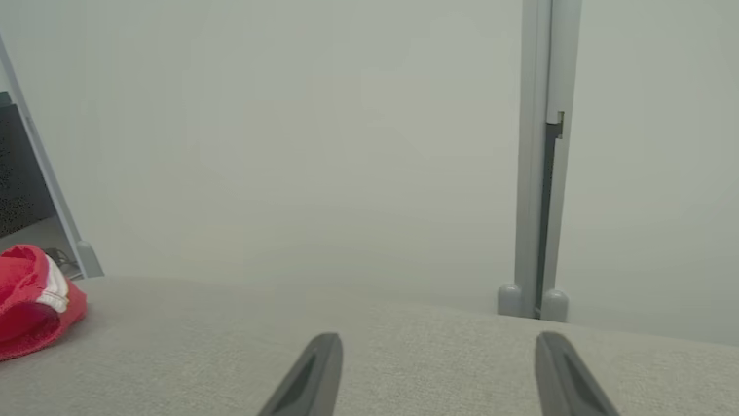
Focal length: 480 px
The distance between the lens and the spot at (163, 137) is 96 cm.
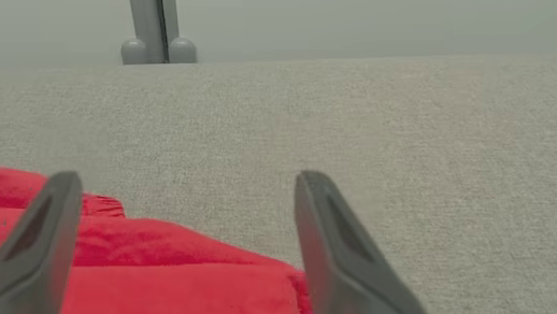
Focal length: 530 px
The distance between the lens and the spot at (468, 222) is 29 cm.
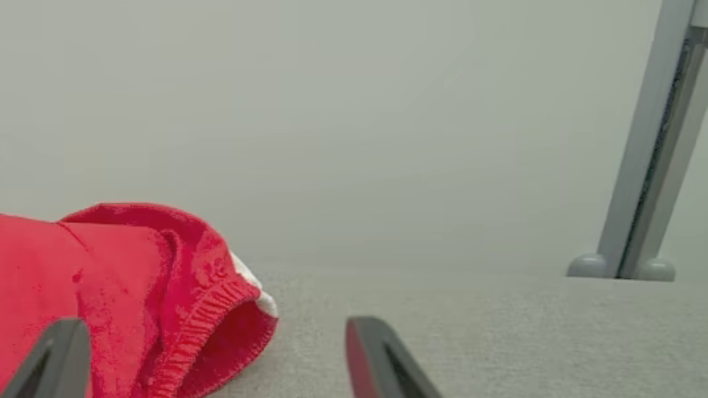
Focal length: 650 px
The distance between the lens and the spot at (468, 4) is 71 cm.
